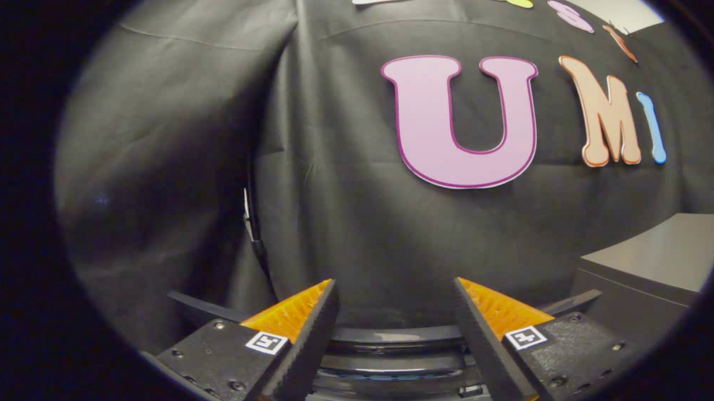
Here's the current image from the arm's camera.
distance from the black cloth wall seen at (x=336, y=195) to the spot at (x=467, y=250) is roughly 24.7 cm
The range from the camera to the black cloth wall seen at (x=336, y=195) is 38.9 cm.
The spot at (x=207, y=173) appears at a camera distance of 29.5 cm.
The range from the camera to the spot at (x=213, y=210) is 31.3 cm.
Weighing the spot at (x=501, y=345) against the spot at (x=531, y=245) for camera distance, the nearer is the spot at (x=501, y=345).
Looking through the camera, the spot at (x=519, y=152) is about 31.8 cm away.
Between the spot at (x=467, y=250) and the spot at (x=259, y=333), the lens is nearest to the spot at (x=259, y=333).
